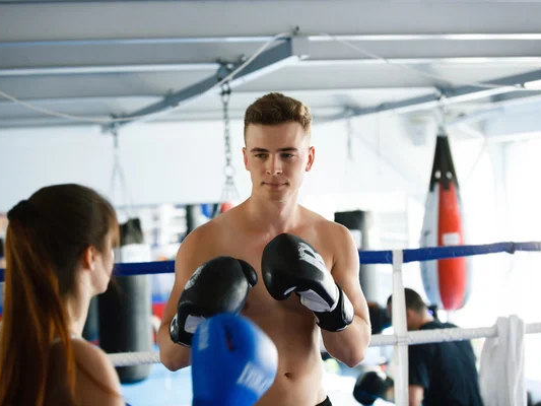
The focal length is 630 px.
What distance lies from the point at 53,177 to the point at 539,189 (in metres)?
5.95

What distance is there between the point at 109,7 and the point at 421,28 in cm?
147

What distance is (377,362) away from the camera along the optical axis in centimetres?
552

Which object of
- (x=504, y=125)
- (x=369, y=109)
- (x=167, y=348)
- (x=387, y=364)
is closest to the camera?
(x=167, y=348)

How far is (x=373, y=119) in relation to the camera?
8279mm

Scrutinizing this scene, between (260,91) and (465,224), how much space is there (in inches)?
77.5

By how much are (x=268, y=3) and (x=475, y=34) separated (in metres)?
1.05

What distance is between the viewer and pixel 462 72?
4957mm

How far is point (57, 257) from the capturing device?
3.26ft

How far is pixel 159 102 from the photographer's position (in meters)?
4.86

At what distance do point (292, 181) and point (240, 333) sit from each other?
56cm

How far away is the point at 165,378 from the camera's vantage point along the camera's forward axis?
6.50m

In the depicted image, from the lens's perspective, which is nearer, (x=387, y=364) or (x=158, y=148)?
(x=387, y=364)

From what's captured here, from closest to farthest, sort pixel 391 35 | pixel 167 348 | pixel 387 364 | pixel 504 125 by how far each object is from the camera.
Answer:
pixel 167 348, pixel 391 35, pixel 387 364, pixel 504 125

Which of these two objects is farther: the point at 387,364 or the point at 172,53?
the point at 387,364

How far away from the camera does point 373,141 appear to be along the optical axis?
27.2 feet

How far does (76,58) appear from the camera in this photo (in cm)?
336

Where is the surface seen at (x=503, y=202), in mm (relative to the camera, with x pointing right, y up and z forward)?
(3043, 7, 8228)

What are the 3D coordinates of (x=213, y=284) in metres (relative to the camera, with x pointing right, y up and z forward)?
(-0.12, -0.17, 1.29)

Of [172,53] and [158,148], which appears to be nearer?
[172,53]

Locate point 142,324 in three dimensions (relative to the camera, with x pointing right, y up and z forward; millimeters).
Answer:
(-1111, -1053, 5416)

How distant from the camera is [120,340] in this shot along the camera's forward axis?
5.17m

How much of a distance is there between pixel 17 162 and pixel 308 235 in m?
6.79
